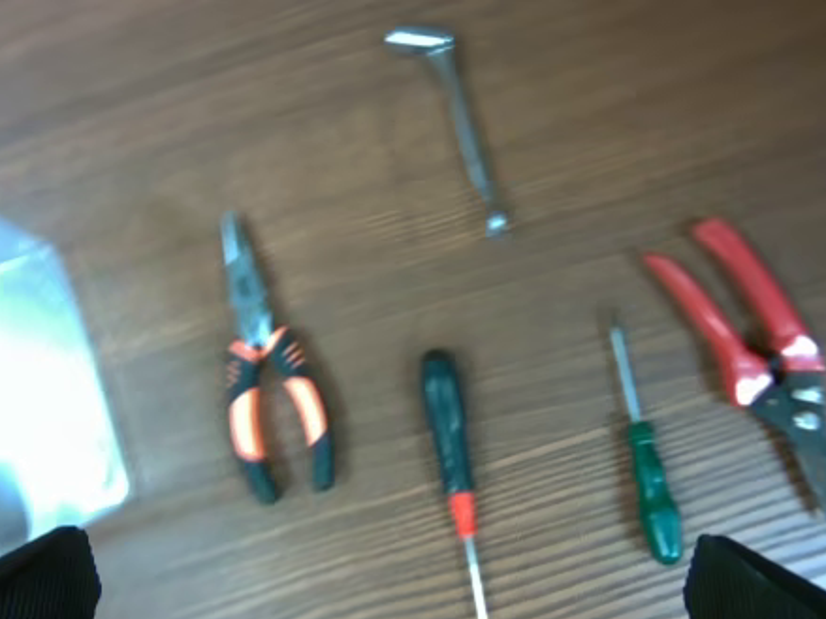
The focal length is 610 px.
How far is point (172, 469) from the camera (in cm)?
34.5
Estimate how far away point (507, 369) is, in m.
0.340
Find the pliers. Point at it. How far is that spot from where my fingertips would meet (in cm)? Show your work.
Where the fingertips would meet: pixel (388, 561), depth ≈ 9.5 cm
Pliers: pixel (774, 384), depth ≈ 31.7 cm
Ahead = object depth − fingertip depth = 31.7 − 9.5 = 22.2 cm
Right of the fingertips ≈ 20.1 cm
Down from the fingertips ≈ -1.0 cm
Straight-line distance = √(ahead² + right² + down²) = √(22.2² + 20.1² + (-1.0)²) = 30.0 cm
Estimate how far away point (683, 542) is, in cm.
32.3
